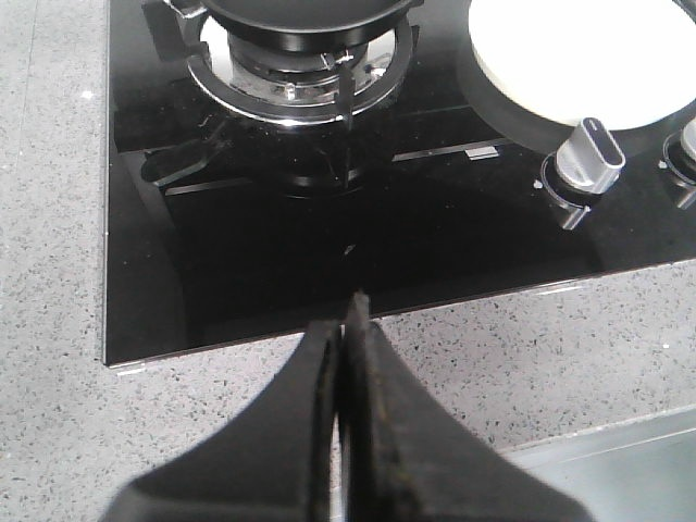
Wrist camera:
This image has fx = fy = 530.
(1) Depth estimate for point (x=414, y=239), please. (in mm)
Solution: Its depth is about 339 mm.
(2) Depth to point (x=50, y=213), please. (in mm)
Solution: Its depth is about 343 mm.
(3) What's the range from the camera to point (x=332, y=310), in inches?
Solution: I'd estimate 12.3 in.
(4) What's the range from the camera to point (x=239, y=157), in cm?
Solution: Close to 36.9 cm.
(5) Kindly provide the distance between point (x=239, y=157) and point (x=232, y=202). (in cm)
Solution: Just about 3.8 cm.
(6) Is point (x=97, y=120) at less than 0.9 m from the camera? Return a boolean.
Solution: True
